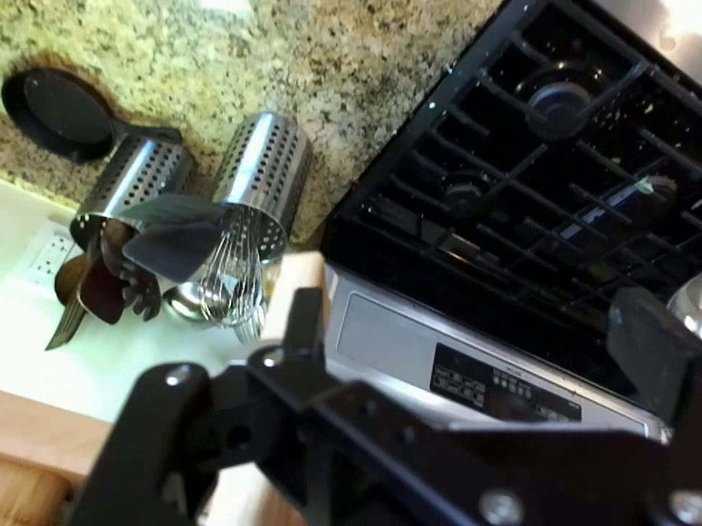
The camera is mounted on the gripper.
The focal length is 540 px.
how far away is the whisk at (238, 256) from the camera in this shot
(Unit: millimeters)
723mm
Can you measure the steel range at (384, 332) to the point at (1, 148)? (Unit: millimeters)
631mm
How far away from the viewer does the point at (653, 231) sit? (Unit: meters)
0.818m
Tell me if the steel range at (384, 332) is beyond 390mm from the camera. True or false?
true
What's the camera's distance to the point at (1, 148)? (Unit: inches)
32.1in
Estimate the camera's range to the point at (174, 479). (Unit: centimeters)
8.3cm
